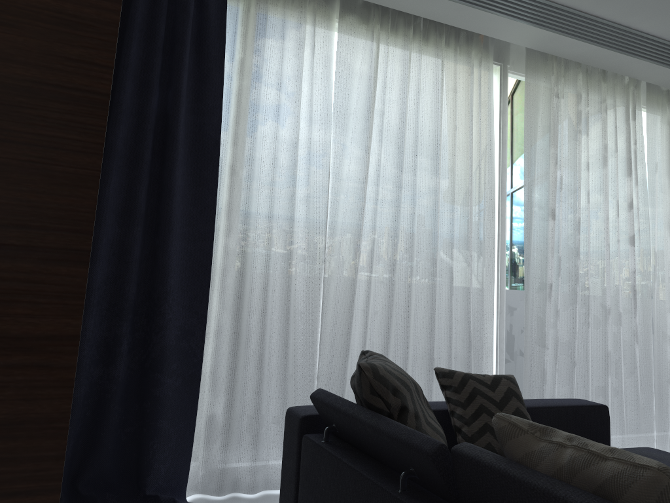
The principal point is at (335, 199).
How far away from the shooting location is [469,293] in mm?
3310

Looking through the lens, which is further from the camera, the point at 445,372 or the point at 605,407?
the point at 605,407

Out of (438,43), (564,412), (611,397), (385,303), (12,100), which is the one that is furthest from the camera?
(611,397)

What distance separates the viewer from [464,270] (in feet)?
11.0

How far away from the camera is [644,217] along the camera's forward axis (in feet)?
13.0

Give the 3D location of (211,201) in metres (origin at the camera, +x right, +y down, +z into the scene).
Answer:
(-0.59, 0.01, 2.74)

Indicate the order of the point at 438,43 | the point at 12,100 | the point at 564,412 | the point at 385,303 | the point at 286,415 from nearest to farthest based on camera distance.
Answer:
the point at 12,100
the point at 286,415
the point at 564,412
the point at 385,303
the point at 438,43

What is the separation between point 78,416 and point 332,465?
1146 mm

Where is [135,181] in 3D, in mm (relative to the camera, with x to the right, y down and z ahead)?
(-895, -81, 2586)

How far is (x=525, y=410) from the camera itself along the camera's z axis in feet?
8.12

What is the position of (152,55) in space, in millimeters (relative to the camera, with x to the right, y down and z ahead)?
(-849, -667, 2682)

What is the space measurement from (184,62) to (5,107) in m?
1.84

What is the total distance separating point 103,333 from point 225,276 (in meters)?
0.61

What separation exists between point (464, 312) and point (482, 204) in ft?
2.16

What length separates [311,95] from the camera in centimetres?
306

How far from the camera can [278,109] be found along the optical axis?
2.98m

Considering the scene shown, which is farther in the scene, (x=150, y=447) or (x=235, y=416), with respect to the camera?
(x=235, y=416)

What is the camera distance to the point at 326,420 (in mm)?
2130

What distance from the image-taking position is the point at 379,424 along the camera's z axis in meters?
1.71

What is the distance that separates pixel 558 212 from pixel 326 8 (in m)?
1.90

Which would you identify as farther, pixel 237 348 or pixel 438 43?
pixel 438 43

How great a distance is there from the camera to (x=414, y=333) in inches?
127

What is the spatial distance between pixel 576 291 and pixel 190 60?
2.65m
